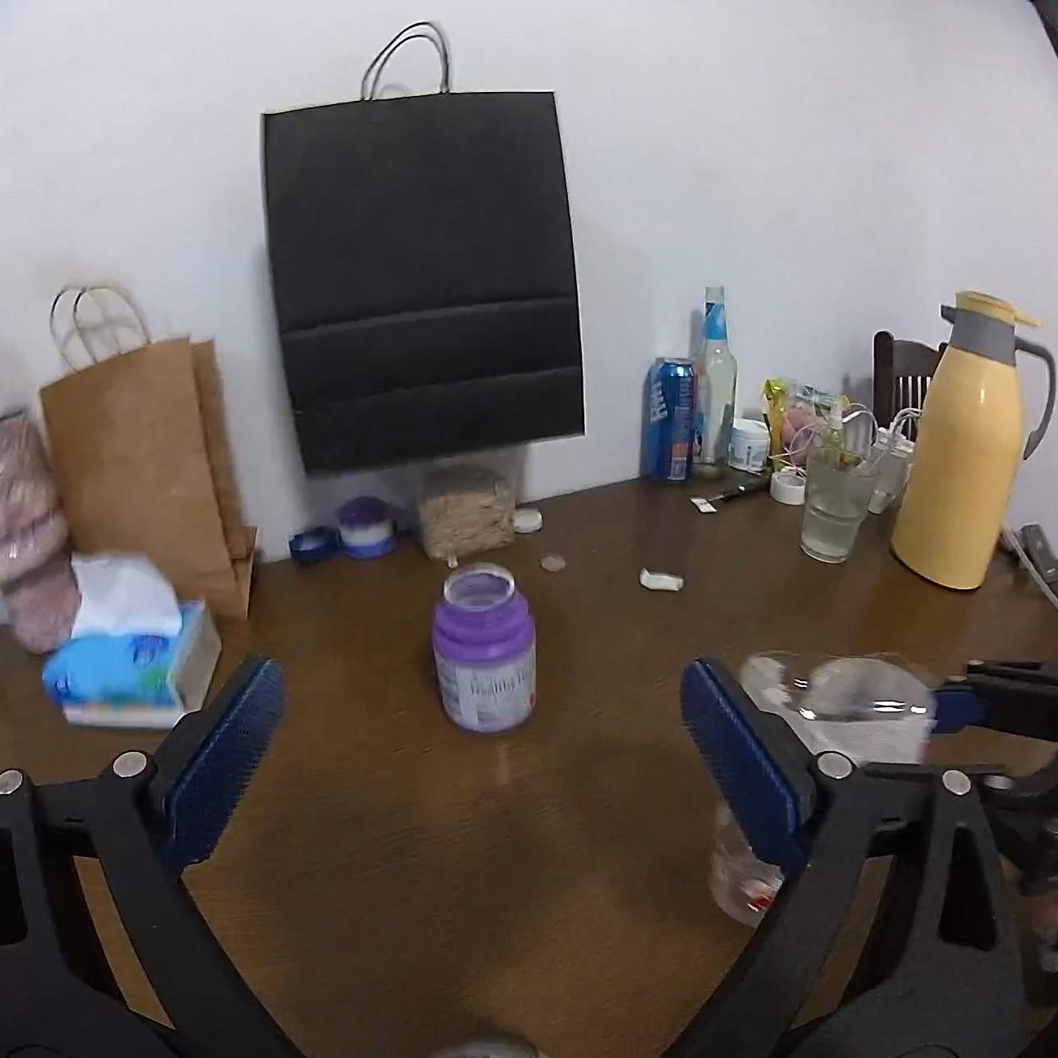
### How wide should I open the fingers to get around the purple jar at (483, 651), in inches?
approx. 2.4 inches

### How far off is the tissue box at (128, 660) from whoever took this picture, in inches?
approx. 11.4 inches

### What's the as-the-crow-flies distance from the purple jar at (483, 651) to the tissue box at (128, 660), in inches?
approx. 10.3 inches

